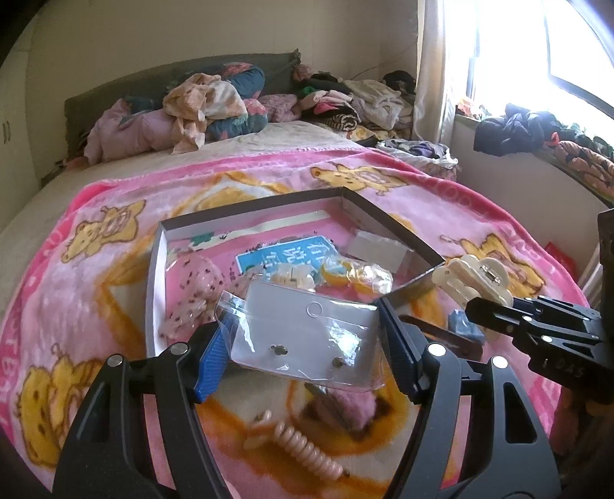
What's the camera's distance to the shallow cardboard box near <153, 269>? Answer in mm. Return JSON. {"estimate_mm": 215}
From the camera, how far is the speckled pink scrunchie? Answer in mm. Return JSON. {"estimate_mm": 200}
How far is the blue printed card from me, looking through this camera? Answer in mm. Return JSON. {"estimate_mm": 289}
Out of pixel <294, 357> and pixel <369, 109>, which one is the farther away? Return JSON. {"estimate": "pixel <369, 109>"}
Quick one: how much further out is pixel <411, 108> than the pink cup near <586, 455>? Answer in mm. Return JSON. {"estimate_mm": null}
